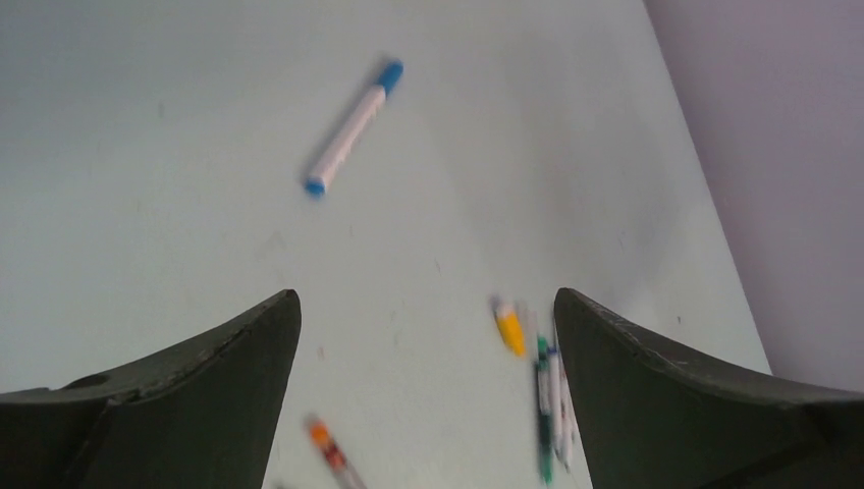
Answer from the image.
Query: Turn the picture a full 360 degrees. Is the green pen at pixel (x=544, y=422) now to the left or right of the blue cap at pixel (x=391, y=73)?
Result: right
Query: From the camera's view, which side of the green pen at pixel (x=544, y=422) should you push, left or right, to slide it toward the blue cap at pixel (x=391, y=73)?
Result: right
